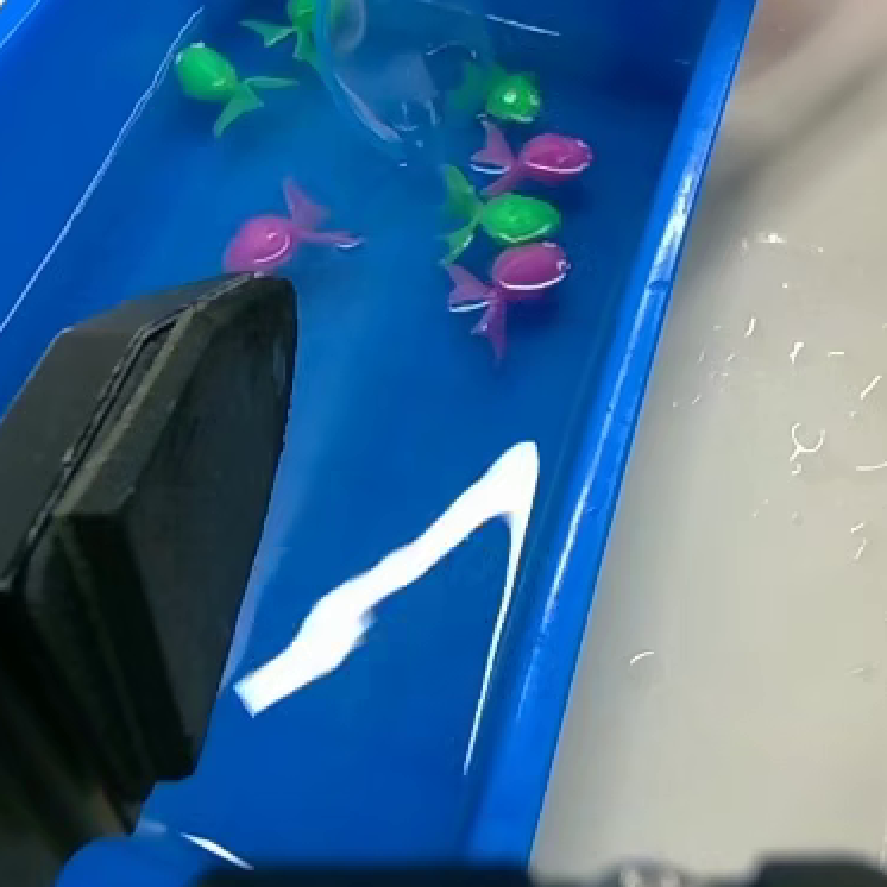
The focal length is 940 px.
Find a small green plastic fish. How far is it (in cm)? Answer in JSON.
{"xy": [514, 219], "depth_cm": 27.3}
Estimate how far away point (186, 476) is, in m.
0.067
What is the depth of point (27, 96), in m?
0.244
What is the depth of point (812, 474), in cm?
28.4
